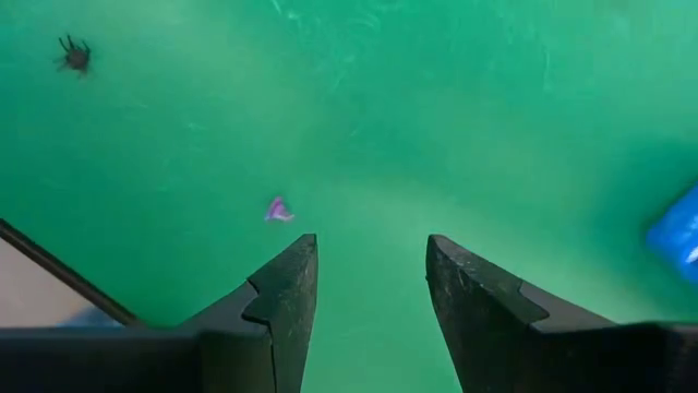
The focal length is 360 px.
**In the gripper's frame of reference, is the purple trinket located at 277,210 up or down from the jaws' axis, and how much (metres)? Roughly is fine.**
0.06 down

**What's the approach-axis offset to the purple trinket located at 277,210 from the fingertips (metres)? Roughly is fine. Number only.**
0.19

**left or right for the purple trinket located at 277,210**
left

